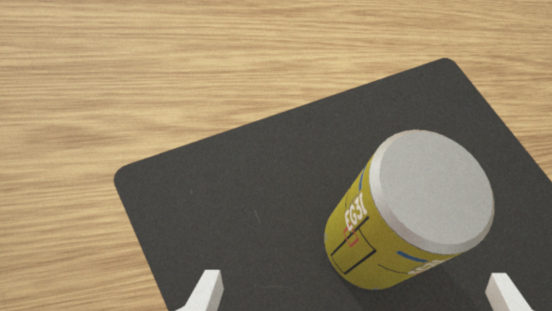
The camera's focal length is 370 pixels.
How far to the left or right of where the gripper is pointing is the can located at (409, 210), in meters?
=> 0.031 m right
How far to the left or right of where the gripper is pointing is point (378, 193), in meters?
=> 0.016 m right
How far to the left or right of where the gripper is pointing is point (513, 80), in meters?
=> 0.202 m right
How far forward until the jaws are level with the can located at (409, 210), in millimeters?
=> 60 mm
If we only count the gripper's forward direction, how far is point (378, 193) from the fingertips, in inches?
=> 2.6 in
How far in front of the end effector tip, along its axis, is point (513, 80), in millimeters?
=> 333 mm
